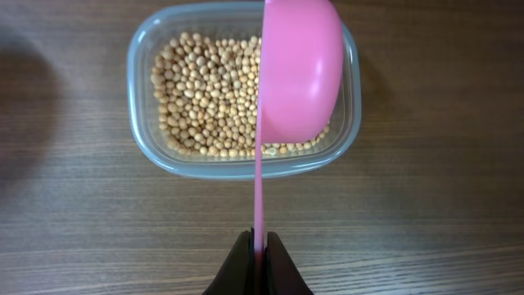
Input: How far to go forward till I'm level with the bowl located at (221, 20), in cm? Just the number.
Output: 13.3
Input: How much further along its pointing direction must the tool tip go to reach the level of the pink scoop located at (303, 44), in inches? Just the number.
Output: 1.4
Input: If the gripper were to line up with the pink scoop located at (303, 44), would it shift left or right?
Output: right
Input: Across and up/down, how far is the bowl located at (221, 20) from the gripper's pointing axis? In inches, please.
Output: left 1.1, then up 3.0
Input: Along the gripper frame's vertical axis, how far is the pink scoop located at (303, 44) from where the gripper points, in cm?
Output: up 6.5
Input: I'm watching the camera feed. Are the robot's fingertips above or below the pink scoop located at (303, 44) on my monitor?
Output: below
